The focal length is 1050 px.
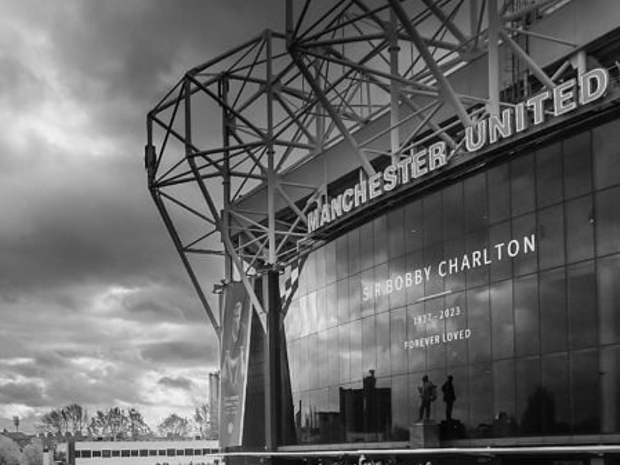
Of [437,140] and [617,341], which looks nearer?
[617,341]

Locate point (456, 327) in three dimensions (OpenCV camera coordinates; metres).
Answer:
(6.67, 4.31, 47.23)

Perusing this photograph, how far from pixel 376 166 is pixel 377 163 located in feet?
1.26

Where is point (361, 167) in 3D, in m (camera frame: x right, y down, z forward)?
(3.28, -4.10, 66.06)

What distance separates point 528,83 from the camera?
53.2 meters

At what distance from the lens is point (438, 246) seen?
1938 inches

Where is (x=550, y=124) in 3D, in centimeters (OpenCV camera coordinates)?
(940, -421, 4033)

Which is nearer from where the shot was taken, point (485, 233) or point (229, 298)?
point (485, 233)

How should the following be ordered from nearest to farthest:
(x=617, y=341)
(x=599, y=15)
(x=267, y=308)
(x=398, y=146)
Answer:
1. (x=617, y=341)
2. (x=599, y=15)
3. (x=398, y=146)
4. (x=267, y=308)

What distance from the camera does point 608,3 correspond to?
4491 cm

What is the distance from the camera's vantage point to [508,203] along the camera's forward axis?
4398 cm

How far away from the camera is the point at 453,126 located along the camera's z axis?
192 ft

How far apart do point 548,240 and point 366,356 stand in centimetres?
1706

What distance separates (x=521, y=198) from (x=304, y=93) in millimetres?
27775

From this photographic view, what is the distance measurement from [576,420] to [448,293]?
10.8 meters

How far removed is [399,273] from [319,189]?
73.5 ft

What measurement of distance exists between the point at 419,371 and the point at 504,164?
11.6 meters

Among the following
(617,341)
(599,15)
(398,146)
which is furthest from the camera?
(398,146)

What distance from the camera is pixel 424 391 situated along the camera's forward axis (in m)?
48.7

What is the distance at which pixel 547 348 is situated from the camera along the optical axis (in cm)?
4087

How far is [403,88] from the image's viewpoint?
56458 millimetres

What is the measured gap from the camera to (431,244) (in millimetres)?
49872

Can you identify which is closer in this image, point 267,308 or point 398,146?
point 398,146
